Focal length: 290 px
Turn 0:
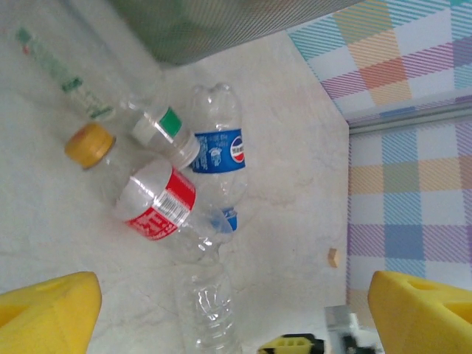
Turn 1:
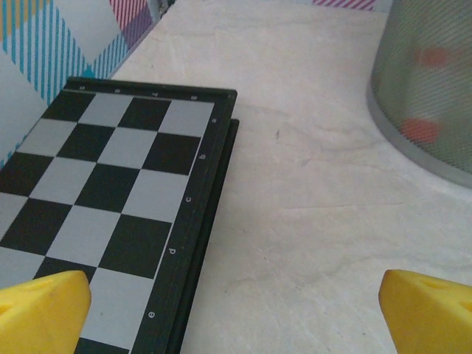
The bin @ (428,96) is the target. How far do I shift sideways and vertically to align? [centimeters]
right 14.7 and up 3.3
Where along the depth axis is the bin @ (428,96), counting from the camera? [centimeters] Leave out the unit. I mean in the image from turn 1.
21.5
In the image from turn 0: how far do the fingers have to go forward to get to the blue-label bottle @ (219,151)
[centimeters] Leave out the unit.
19.8
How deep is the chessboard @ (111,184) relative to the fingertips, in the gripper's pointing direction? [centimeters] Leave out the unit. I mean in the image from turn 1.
13.2
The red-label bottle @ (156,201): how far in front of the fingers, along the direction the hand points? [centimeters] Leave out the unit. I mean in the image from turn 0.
11.4
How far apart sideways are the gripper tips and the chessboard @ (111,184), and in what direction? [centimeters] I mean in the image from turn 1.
left 9.4
